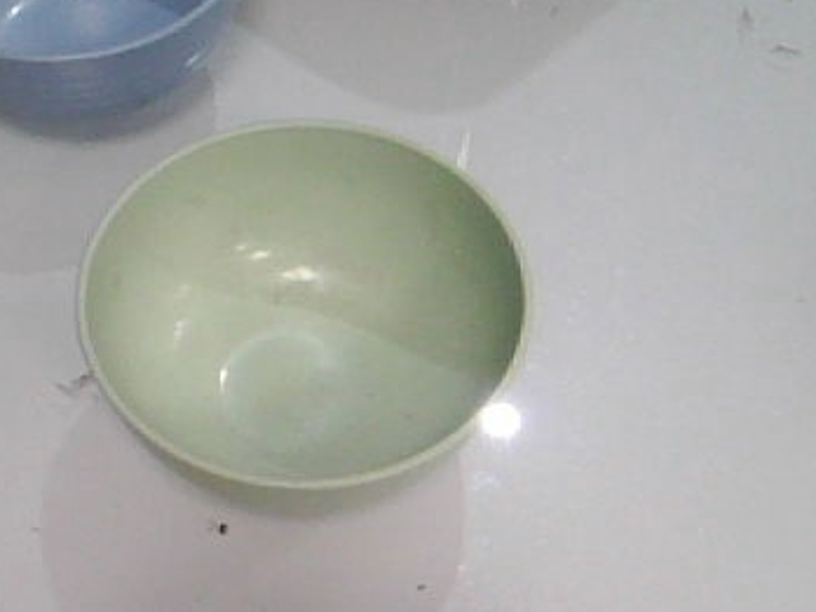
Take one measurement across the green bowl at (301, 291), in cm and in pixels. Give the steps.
True span ~ 12.8 cm
Edges: (80, 306), (521, 306)
Span in pixels = 521 - 80 = 441 px
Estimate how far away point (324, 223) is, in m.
0.383
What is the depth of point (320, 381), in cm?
38.3
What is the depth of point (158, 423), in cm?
35.7
